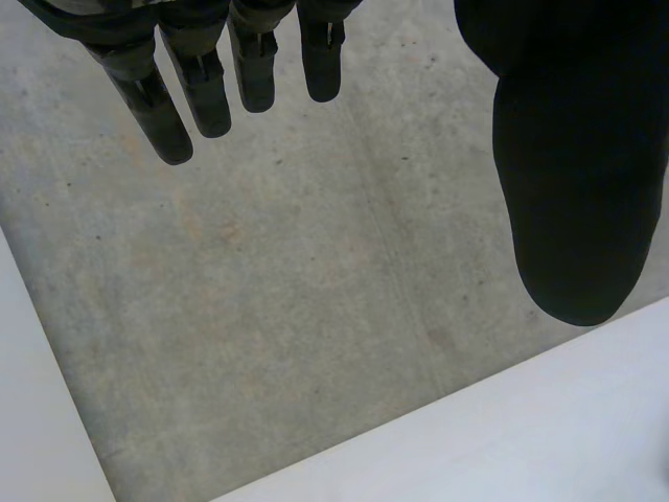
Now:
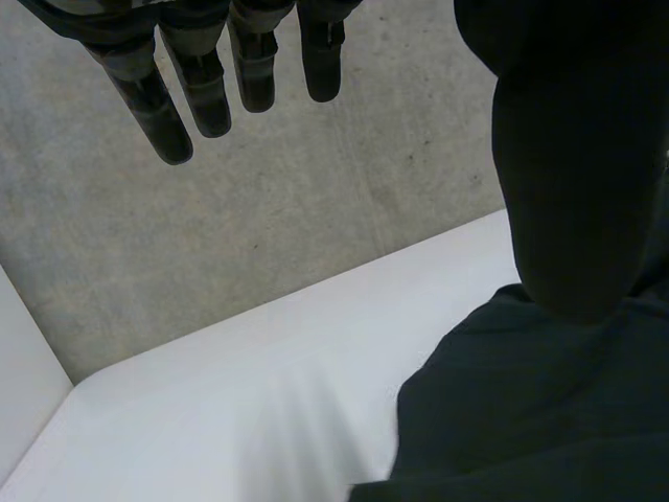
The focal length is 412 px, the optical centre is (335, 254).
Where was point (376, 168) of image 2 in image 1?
[432, 311]
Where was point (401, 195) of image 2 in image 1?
[458, 334]
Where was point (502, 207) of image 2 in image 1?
[564, 340]
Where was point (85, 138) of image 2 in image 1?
[164, 297]
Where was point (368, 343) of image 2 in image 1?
out of view
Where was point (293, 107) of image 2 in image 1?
[351, 259]
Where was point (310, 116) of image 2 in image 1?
[368, 266]
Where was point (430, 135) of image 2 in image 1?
[483, 276]
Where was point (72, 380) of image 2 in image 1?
out of view
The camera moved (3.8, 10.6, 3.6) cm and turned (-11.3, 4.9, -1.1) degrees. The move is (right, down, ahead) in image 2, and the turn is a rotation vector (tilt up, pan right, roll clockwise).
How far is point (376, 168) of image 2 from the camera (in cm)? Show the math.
Match in image 1: (432, 311)
Lens distortion: small
Corrected for the turn = (432, 311) rotated by (11.3, -4.9, 1.1) degrees = (394, 231)
Shift in y = 231 − 168 = 63 px
Pixels from centre = 231 − 254 = -23 px
Depth = (focal length × move down − pixels from centre × move ahead) ÷ shift = (412 × 10.6 − (-23) × 3.6) ÷ 63 = (4367.2 − (-82.8)) ÷ 63 = 4450 ÷ 63 = 70.6 cm
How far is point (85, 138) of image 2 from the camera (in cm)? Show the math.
Match in image 1: (164, 297)
Lens distortion: small
Corrected for the turn = (164, 297) rotated by (11.3, -4.9, 1.1) degrees = (121, 212)
Shift in y = 212 − 138 = 74 px
Pixels from centre = 212 − 254 = -42 px
Depth = (focal length × move down − pixels from centre × move ahead) ÷ shift = (412 × 10.6 − (-42) × 3.6) ÷ 74 = (4367.2 − (-151.2)) ÷ 74 = 4518.4 ÷ 74 = 61.1 cm
